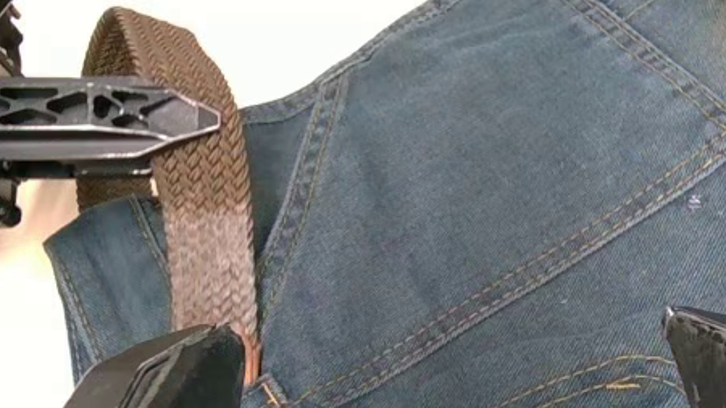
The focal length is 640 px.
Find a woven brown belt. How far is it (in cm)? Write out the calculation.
Pixel: (204, 181)
Edge pixels: (133, 11), (259, 370)
Size in the image = √((259 − 133)² + (370 − 11)²) = 380 px
True size ≈ 14.7 cm
Distance = focal length × true size / size in the image = 640 × 14.7 / 380 = 24.8 cm
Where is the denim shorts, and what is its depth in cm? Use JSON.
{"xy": [662, 105], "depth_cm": 25.6}
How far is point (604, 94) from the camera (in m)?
0.267
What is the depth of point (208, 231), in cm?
23.6
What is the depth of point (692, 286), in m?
0.217
